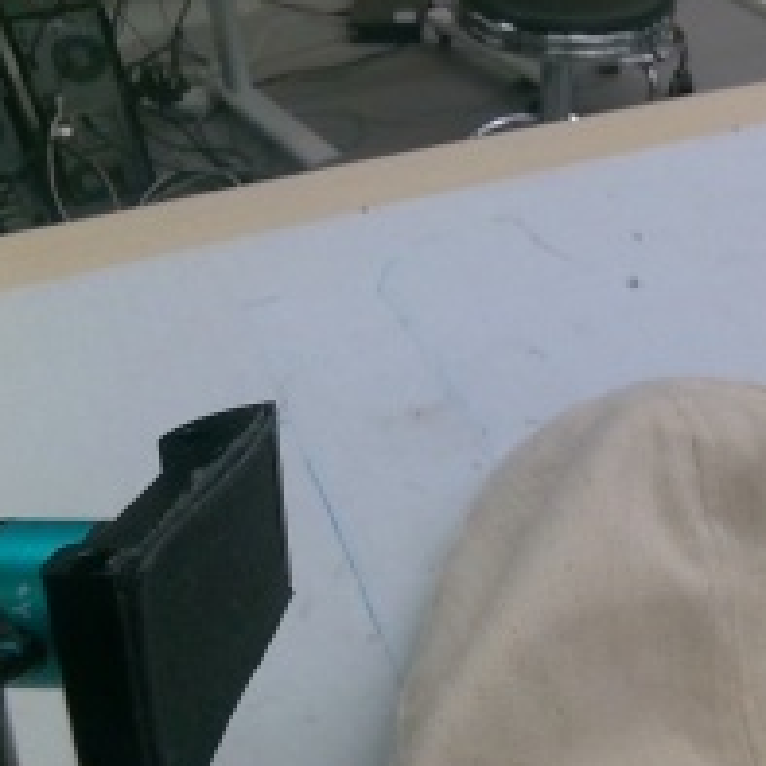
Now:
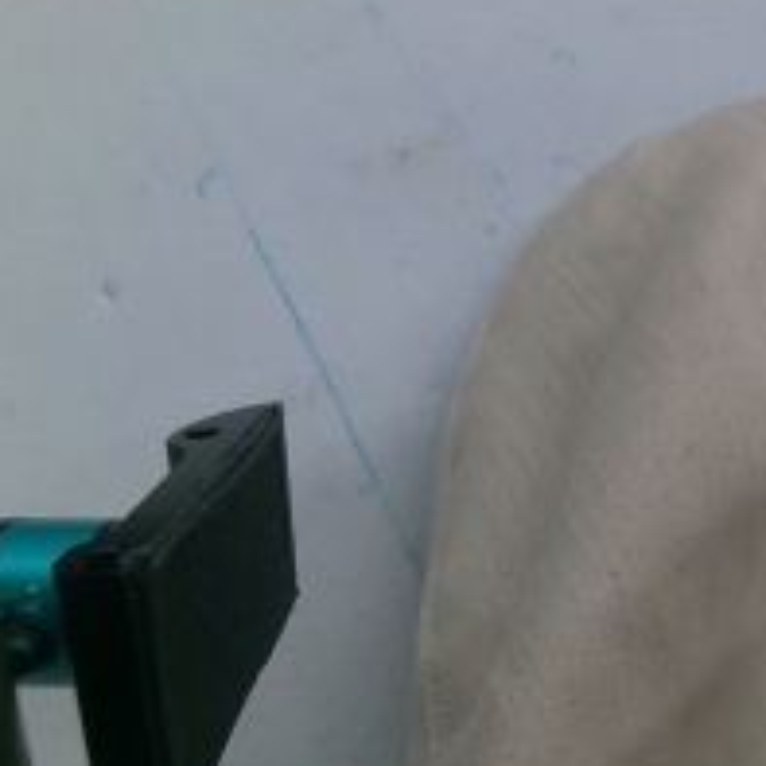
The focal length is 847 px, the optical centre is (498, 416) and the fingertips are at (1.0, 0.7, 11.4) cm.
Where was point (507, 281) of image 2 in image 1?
[481, 494]
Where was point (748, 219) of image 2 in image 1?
[624, 443]
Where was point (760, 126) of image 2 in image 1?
[645, 392]
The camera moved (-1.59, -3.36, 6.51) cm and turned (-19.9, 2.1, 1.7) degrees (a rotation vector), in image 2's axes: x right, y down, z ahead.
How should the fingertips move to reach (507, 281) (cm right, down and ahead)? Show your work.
Match in image 1: (481, 494)
Lens distortion: small
Corrected for the turn = (481, 494) rotated by (19.9, -2.1, -1.7) degrees = (447, 196)
Parallax in y = 196 - 281 = -85 px
Pixels from centre = 196 - 416 = -220 px
Depth = (focal length · move down - pixels from centre · move ahead) / parallax = (847 · (-3.36) - (-220) · 6.51) / (-85) = (-2845.92 - (-1432.2)) / (-85) = -1413.72 / (-85) = 16.6 cm
Right of the camera = (x - centre x) · depth / focal length = (507 - 498) · 16.6 / 847 = 0.2 cm
Down from the camera = (y - centre y) · depth / focal length = (281 - 416) · 16.6 / 847 = -2.6 cm
Offset = (right, down, depth) - fingertips = (0.2, -2.6, 16.6) - (1.0, 0.7, 11.4) = (-0.8, -3.3, 5.2) cm
Between the fingers? no
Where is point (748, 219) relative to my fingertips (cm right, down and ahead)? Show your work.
Match in image 1: (624, 443)
Lens distortion: small
Corrected for the turn = (624, 443) rotated by (19.9, -2.1, -1.7) degrees = (594, 137)
Parallax in x = 594 - 748 = -154 px
Pixels from centre = 594 - 498 = 96 px
Depth = (focal length · move right - pixels from centre · move ahead) / parallax = (847 · (-1.59) - 96 · 6.51) / (-154) = (-1346.73 - 624.96) / (-154) = -1971.69 / (-154) = 12.8 cm
Right of the camera = (x - centre x) · depth / focal length = (748 - 498) · 12.8 / 847 = 3.8 cm
Down from the camera = (y - centre y) · depth / focal length = (219 - 416) · 12.8 / 847 = -3.0 cm
Offset = (right, down, depth) - fingertips = (3.8, -3.0, 12.8) - (1.0, 0.7, 11.4) = (2.8, -3.7, 1.4) cm
Between the fingers? no
